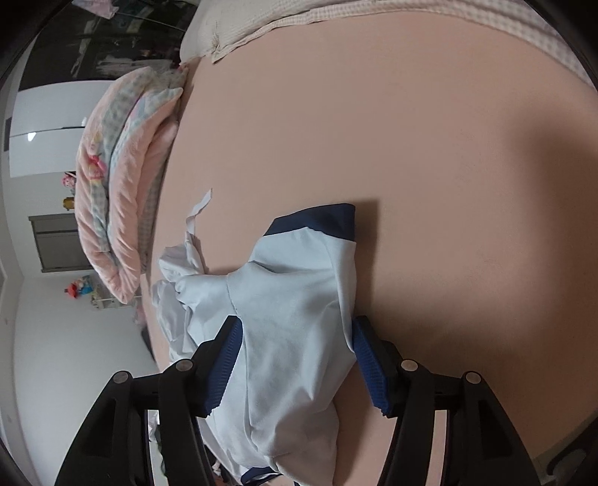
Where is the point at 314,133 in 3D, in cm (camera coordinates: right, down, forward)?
(1.1, -9.0, 14.7)

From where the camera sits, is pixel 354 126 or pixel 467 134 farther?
pixel 354 126

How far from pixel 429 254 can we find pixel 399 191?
1.38 inches

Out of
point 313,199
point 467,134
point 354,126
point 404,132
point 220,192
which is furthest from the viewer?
point 220,192

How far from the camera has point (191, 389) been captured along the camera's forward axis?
6.5cm

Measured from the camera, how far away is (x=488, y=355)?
0.07 m

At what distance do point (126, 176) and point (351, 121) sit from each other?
663mm

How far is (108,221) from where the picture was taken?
0.63 metres

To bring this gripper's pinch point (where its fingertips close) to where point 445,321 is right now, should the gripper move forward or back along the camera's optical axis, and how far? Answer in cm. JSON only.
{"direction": "back", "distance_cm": 3.9}

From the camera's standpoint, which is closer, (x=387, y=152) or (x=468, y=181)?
(x=468, y=181)

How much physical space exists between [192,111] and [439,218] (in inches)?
21.22

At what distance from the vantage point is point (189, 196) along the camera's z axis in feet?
1.23

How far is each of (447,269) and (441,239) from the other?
0.56 inches

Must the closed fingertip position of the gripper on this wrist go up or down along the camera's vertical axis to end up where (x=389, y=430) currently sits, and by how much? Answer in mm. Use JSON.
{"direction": "down", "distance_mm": 69}

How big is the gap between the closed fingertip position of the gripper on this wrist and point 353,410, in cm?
7.3

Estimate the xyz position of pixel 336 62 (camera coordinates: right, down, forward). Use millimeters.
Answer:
(28, -146, 124)

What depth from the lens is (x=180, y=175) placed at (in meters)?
0.44

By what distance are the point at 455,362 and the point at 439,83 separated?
14.1 cm

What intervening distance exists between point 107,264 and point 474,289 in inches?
42.94

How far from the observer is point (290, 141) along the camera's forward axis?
6.58 inches

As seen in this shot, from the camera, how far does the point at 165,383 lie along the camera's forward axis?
0.202 feet

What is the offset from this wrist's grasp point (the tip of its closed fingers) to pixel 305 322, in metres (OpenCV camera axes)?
(0.003, -0.001, 0.000)

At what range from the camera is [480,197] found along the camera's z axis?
2.96 inches

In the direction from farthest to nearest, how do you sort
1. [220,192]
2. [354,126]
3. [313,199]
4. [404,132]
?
1. [220,192]
2. [313,199]
3. [354,126]
4. [404,132]

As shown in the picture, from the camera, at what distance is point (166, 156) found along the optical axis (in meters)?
0.57

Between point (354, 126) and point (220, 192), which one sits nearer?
point (354, 126)

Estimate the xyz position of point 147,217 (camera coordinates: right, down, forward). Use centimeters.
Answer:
(-56.8, -16.2, 72.5)
